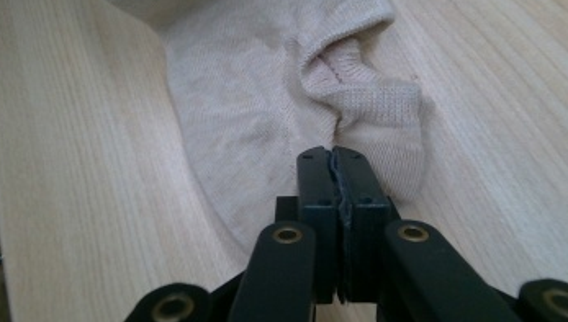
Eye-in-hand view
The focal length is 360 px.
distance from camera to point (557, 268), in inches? Depth: 4.0 in.
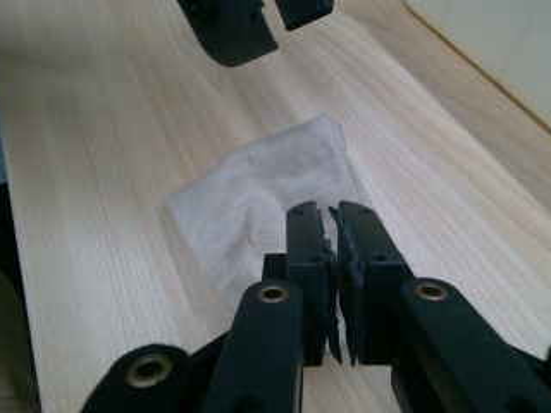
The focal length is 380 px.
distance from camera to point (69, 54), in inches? Depth: 10.1 in.
